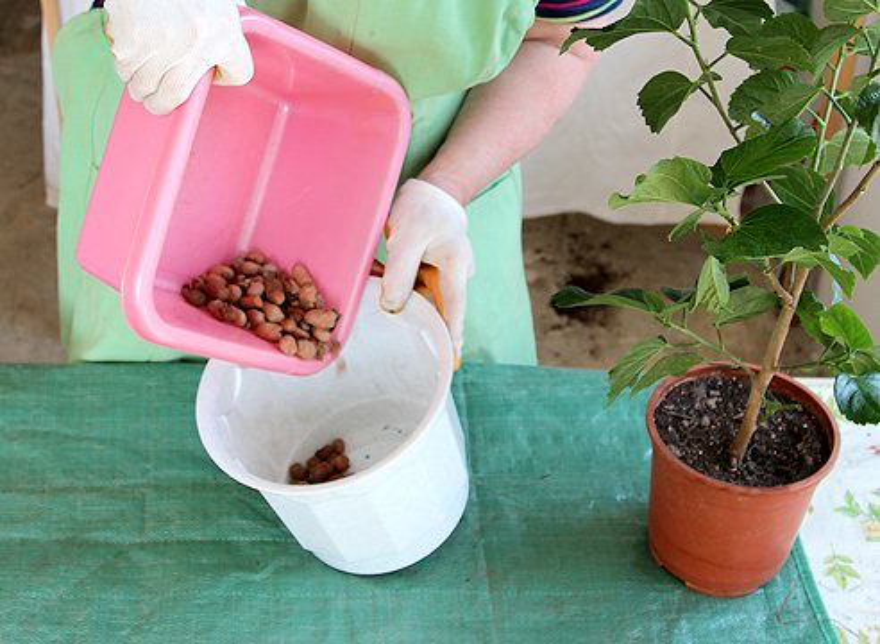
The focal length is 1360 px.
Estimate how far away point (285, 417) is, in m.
1.138
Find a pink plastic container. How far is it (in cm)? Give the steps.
Location: (249, 188)
Edges: (120, 296), (389, 77)
Size in the image = sqrt((389 - 120)**2 + (296 - 77)**2) = 347 px
Physical size ~ 27.1 cm
Depth = focal length * physical size / size in the image = 1360 * 27.1 / 347 = 106.2 cm
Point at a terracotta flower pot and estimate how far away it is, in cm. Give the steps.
Location: (727, 512)
Edges: (689, 587), (787, 376)
Size in the image = sqrt((787 - 689)**2 + (587 - 376)**2) = 233 px
Physical size ~ 16.7 cm
Depth = focal length * physical size / size in the image = 1360 * 16.7 / 233 = 97.5 cm
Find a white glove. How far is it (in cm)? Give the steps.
Location: (431, 247)
Edges: (415, 179), (456, 367)
Size in the image = sqrt((456 - 415)**2 + (367 - 179)**2) = 192 px
Physical size ~ 15.5 cm
Depth = focal length * physical size / size in the image = 1360 * 15.5 / 192 = 109.8 cm
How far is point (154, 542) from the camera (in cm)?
106.6
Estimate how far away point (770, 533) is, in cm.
96.7
